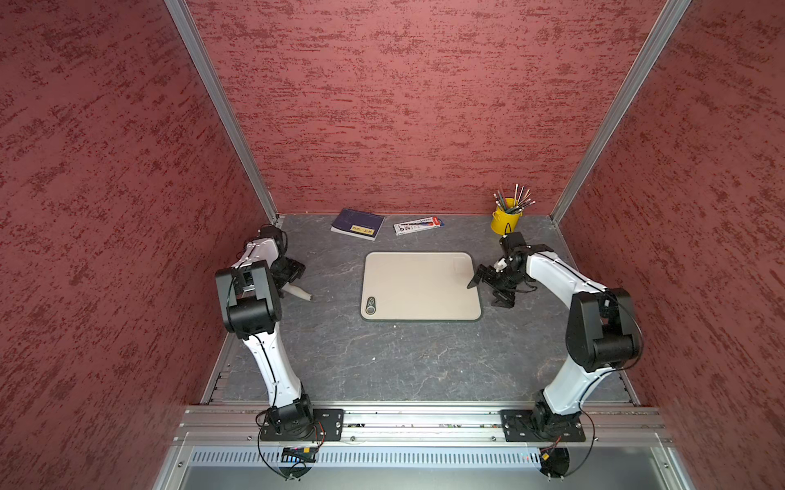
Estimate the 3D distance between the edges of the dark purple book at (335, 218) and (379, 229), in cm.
18.9
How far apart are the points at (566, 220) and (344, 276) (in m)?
0.917
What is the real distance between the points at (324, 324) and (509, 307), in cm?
56.2
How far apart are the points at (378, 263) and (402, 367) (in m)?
0.376
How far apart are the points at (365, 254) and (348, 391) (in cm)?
46.8
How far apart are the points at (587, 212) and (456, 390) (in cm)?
78.3
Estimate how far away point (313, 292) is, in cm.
100.0
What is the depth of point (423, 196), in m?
1.203
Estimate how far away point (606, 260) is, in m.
0.985
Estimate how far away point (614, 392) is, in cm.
81.8
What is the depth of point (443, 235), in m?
1.174
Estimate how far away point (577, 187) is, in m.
1.128
